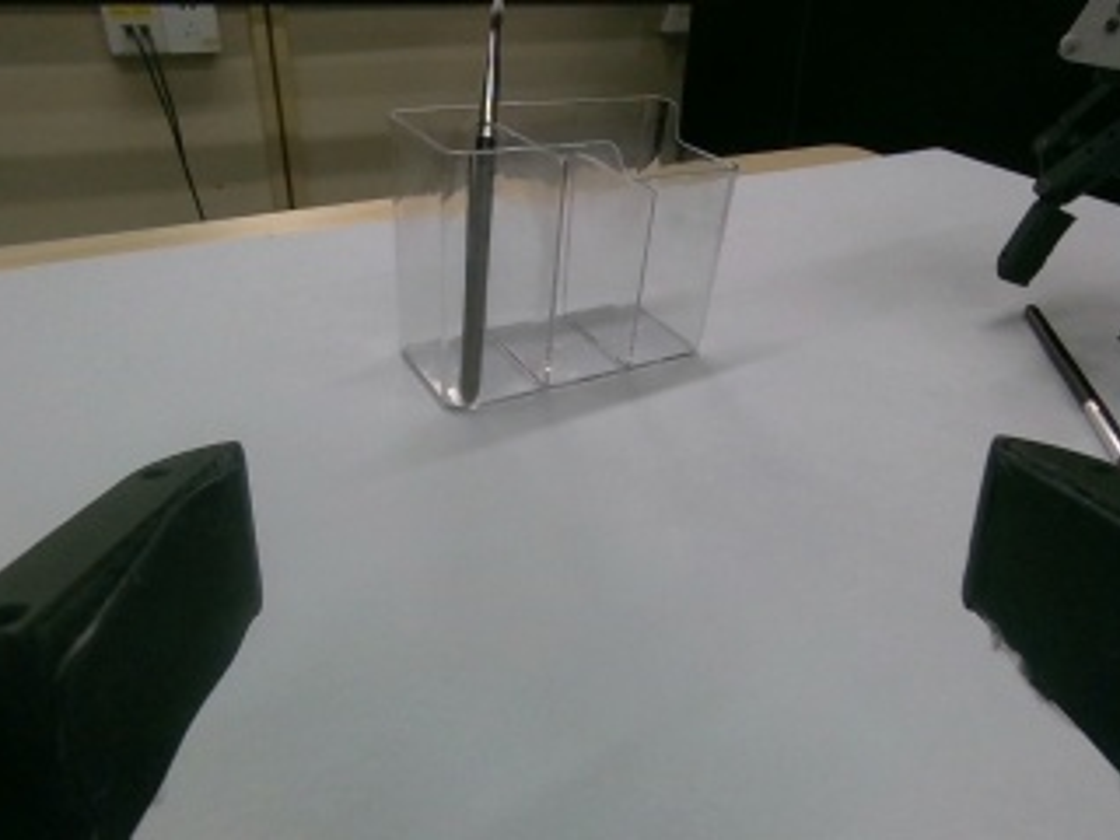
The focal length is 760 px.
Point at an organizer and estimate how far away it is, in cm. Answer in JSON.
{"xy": [610, 194], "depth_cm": 27.6}
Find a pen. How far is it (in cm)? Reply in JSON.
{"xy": [1100, 414], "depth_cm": 31.8}
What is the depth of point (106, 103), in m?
1.25
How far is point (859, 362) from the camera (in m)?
0.35
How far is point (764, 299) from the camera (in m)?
0.40
